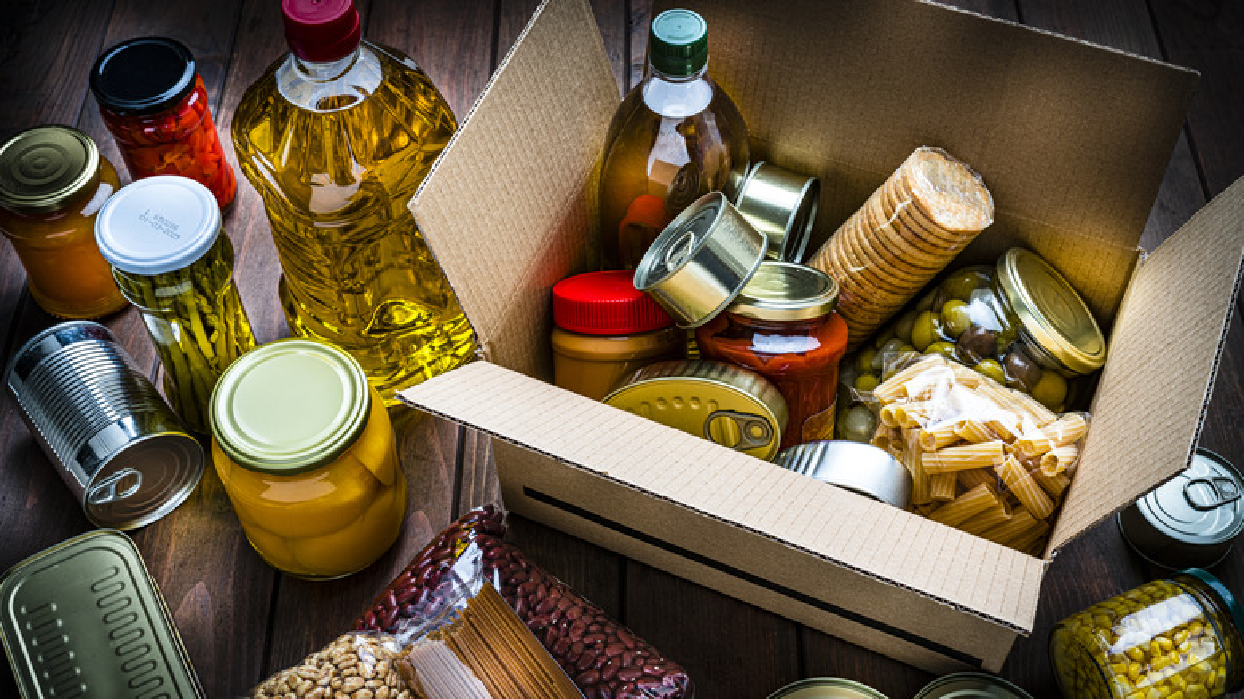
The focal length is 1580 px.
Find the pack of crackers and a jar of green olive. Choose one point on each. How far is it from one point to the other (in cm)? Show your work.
Pack of crackers: at (903, 236), depth ≈ 80.9 cm
Jar of green olive: at (989, 334), depth ≈ 82.3 cm
Gap in the image plane ≈ 6.8 cm
Depth gap = 82.3 − 80.9 = 1.4 cm
Total distance = √(gap in the image plane² + depth gap²) = √(6.8² + 1.4²) = 6.9 cm
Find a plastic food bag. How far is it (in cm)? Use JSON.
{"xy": [978, 450], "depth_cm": 77.1}
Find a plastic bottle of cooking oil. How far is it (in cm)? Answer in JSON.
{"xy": [667, 141], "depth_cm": 82.3}
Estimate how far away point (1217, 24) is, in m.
1.014
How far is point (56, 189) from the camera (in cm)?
82.7
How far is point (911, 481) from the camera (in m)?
0.771
